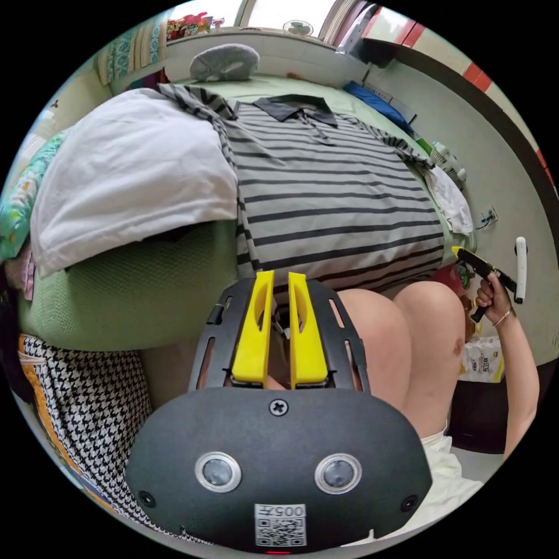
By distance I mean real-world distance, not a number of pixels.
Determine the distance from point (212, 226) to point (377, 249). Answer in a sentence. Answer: The vector from point (212, 226) to point (377, 249) has a length of 0.296 metres.
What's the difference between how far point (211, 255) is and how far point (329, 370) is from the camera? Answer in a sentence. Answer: Behind point (329, 370), at a greater camera distance, sits point (211, 255), by 0.157 metres.
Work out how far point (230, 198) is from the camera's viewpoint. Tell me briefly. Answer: The camera is separated from point (230, 198) by 0.189 metres.
